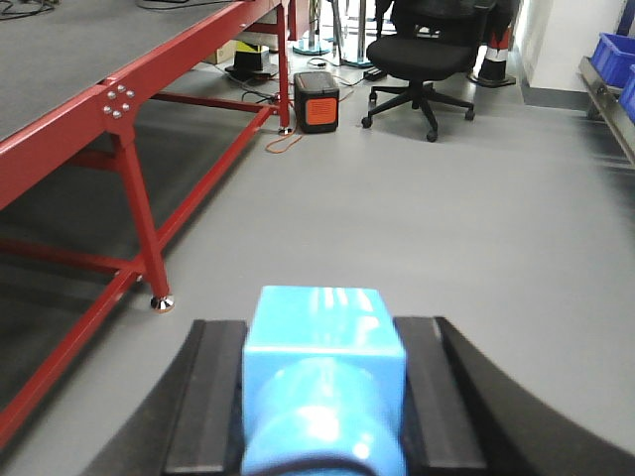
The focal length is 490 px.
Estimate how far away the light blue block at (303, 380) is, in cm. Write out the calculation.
Physical size ≈ 3.0 cm
Endpoints: (243, 380), (403, 381)
Size in pixels = sqrt((403 - 243)^2 + (381 - 380)^2) = 160 px
Depth = focal length * physical size / size in pixels = 490 * 3.0 / 160 = 9.2 cm
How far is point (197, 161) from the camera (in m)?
2.38
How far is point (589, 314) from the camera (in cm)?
162.0
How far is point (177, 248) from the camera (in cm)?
187.2
